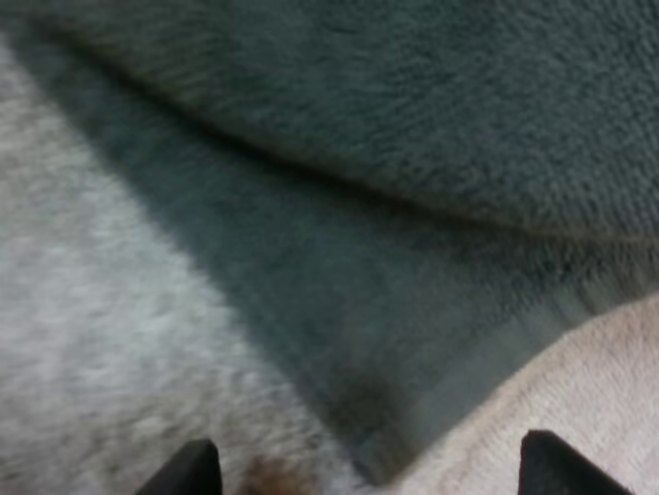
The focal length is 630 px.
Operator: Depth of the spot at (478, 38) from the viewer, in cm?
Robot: 12.7
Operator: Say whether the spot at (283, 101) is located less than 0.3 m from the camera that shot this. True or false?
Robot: True.
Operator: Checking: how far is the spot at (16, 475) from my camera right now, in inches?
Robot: 4.0
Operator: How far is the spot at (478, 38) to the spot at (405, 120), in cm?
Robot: 2.6
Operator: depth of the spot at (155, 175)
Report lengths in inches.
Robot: 4.6
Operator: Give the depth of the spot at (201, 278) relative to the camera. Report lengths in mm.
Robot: 120
